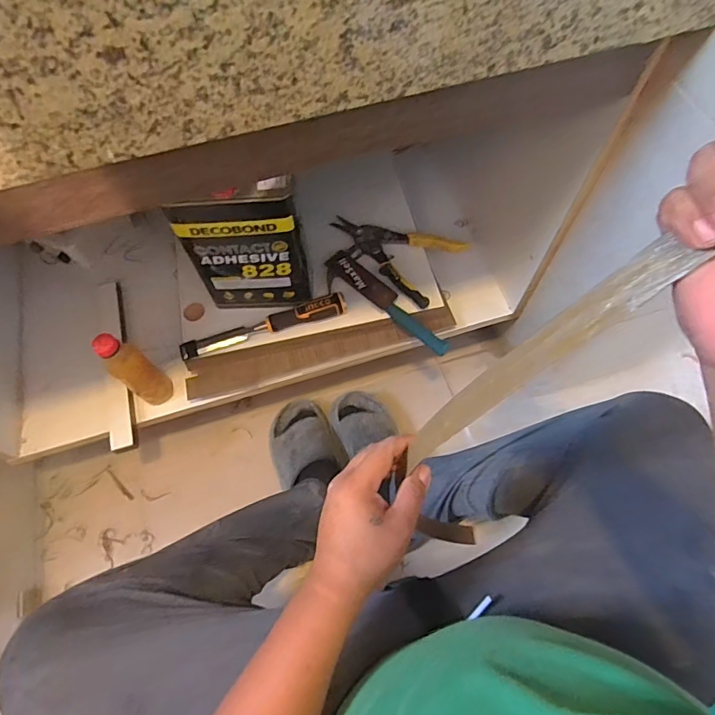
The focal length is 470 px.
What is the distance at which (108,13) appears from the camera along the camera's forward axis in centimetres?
25.1

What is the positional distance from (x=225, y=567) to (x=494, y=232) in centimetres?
71.0

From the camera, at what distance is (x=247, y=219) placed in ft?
2.003

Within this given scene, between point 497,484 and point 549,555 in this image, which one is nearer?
point 549,555

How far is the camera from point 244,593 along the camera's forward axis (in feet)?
1.854

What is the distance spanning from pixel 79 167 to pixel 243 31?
0.473ft

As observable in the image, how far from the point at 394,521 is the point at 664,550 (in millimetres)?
264

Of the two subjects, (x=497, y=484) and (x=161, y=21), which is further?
(x=497, y=484)

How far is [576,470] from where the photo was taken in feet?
1.814

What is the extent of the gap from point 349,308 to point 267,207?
24.4 cm

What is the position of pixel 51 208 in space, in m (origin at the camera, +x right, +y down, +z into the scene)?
(-0.248, -0.121, 0.380)

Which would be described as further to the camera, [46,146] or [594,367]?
[594,367]

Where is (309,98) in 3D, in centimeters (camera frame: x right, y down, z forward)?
(-3.3, -18.1, 32.8)

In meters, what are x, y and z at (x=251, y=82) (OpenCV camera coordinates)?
(-0.069, -0.179, 0.306)

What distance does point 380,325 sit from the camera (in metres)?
0.800

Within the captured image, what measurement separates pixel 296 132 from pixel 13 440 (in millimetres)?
705

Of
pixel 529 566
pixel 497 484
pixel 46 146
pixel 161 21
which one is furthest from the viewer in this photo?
pixel 497 484

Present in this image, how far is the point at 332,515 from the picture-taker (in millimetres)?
382

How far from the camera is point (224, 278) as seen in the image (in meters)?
0.720

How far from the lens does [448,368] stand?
3.139ft

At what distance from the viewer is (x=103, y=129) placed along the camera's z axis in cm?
30.4

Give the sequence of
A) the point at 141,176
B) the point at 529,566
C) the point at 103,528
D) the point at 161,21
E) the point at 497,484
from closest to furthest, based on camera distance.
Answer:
the point at 161,21 < the point at 141,176 < the point at 529,566 < the point at 497,484 < the point at 103,528

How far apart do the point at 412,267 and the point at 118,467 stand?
2.142 ft
